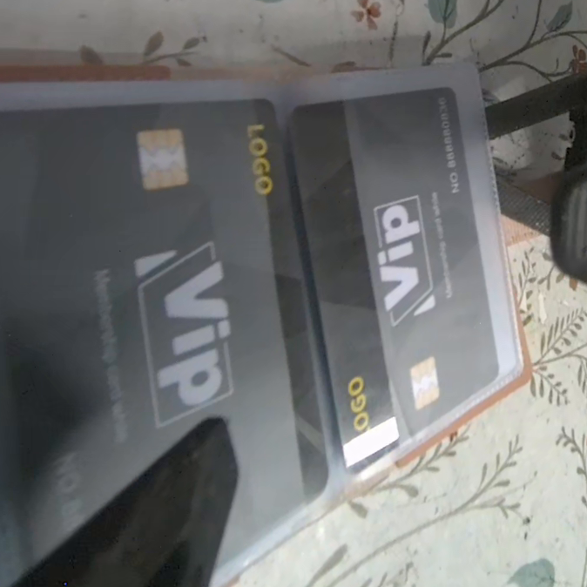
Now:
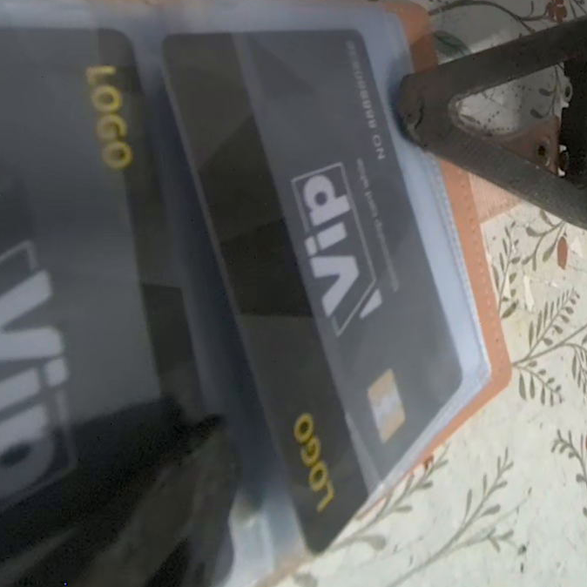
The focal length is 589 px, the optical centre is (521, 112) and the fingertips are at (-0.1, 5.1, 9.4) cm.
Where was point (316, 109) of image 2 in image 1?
[403, 154]
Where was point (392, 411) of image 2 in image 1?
[429, 388]
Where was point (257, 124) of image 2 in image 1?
[353, 167]
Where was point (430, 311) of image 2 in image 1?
[478, 316]
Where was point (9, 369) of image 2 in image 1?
[198, 323]
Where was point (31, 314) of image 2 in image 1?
[211, 289]
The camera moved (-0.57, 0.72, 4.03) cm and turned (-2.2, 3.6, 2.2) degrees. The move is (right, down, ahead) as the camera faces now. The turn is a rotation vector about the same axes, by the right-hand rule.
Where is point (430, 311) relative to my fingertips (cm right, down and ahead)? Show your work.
Match in image 1: (478, 316)
Lens distortion: small, but non-square pixels can throw off triangulation
Depth ≈ 14.1 cm
Right of the camera ≈ -2.2 cm
Down from the camera ≈ 4.4 cm
Offset = (right, down, depth) - fingertips = (-2.2, 4.4, 14.1) - (-0.1, 5.1, 9.4) = (-2.1, -0.7, 4.7) cm
Between the fingers? no
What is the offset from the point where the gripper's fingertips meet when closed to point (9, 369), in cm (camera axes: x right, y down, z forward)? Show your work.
Match in image 1: (198, 323)
Lens distortion: small
Without the rotation = (198, 323) rotated by (2.2, -3.6, -2.2) degrees = (161, 318)
Disparity in x = 161 - 9 = 152 px
Pixels from centre = 161 - 521 = -360 px
Depth = (focal length · move right - pixels from centre · move ahead) / disparity = (589 · (-0.57) - (-360) · 4.03) / 152 = (-335.73 - (-1450.8)) / 152 = 1115.07 / 152 = 7.3 cm
Right of the camera ≈ -6.4 cm
Down from the camera ≈ 3.0 cm
Offset = (right, down, depth) - fingertips = (-6.4, 3.0, 7.3) - (-0.1, 5.1, 9.4) = (-6.3, -2.1, -2.1) cm
Between the fingers? no
